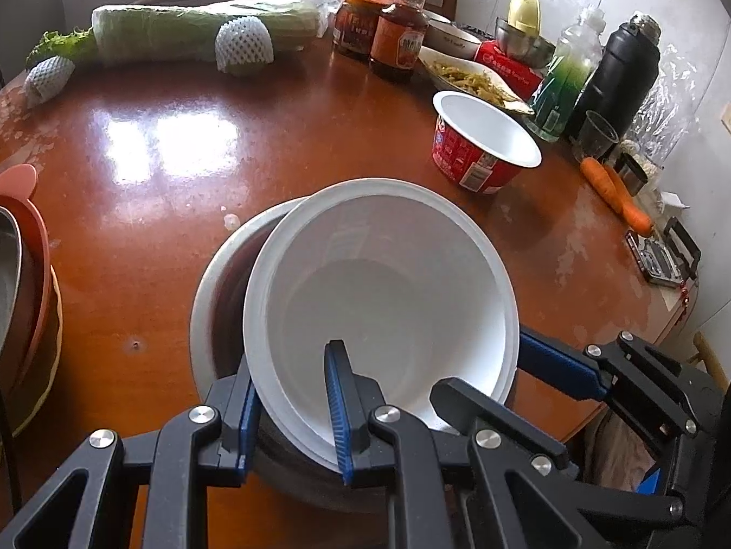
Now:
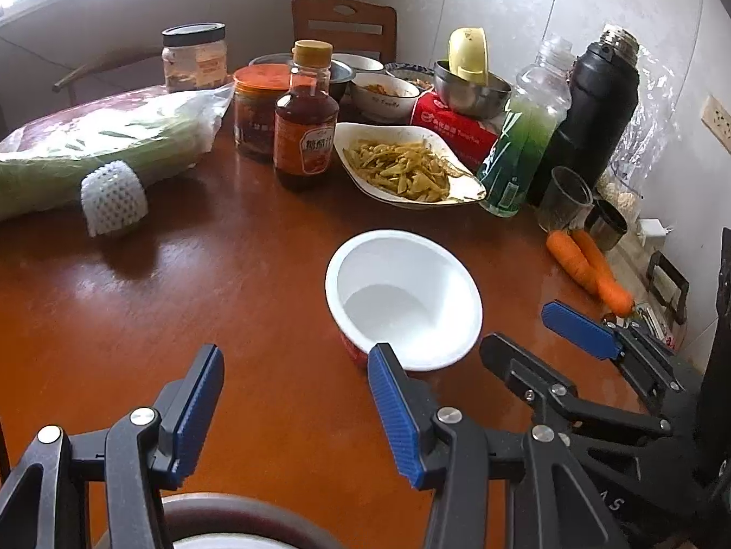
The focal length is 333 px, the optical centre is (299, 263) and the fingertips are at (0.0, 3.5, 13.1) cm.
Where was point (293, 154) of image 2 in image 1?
[390, 48]
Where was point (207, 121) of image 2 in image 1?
[323, 14]
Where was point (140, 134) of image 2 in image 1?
[269, 9]
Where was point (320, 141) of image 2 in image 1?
[413, 43]
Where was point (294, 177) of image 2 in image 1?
[388, 69]
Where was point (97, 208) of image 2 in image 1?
[235, 44]
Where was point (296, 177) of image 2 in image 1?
[389, 68]
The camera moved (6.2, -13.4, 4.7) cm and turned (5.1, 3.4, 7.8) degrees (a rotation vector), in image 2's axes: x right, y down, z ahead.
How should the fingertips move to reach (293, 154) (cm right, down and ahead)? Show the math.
Same point in image 1: (390, 48)
Lens distortion: too large to triangulate
Depth ≈ 31.3 cm
Right of the camera ≈ -0.6 cm
Down from the camera ≈ -10.6 cm
From the fingertips = (right, down, depth) - fingertips = (-0.6, -10.6, 31.3) - (0.0, 3.5, 13.1) = (-0.6, -14.1, 18.2) cm
Between the fingers? no
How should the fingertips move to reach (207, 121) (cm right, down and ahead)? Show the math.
Same point in image 1: (323, 14)
Lens distortion: too large to triangulate
Depth ≈ 30.3 cm
Right of the camera ≈ -9.2 cm
Down from the camera ≈ -14.2 cm
From the fingertips = (right, down, depth) - fingertips = (-9.2, -14.2, 30.3) - (0.0, 3.5, 13.1) = (-9.2, -17.7, 17.2) cm
Between the fingers? no
